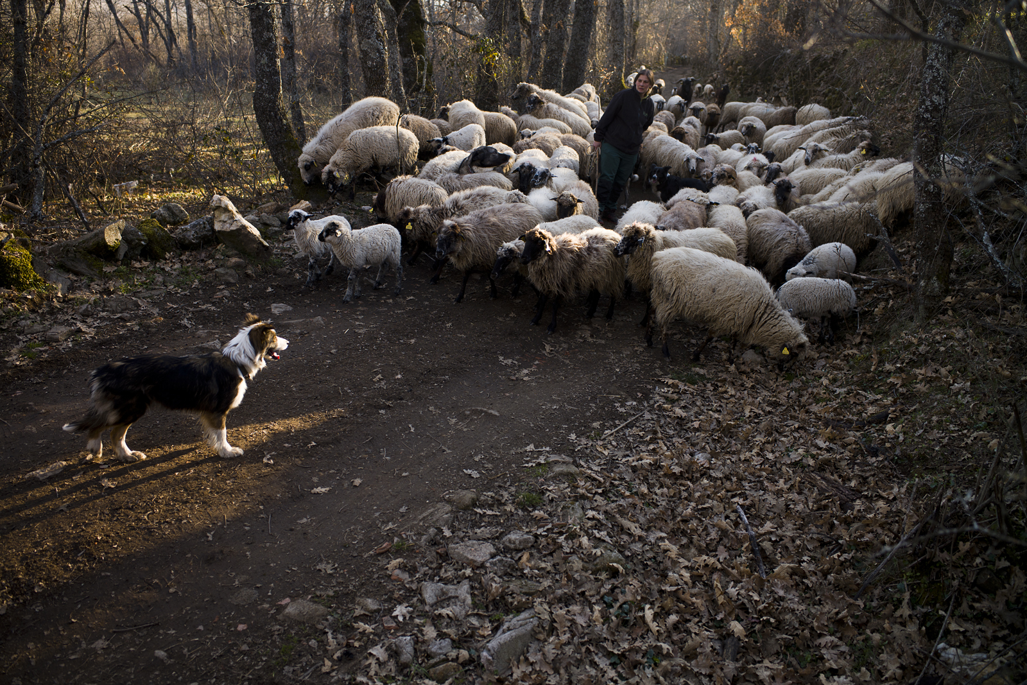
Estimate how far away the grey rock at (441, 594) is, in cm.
392.4
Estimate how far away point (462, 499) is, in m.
4.730
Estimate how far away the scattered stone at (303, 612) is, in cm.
371.7
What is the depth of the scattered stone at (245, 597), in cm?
378.3
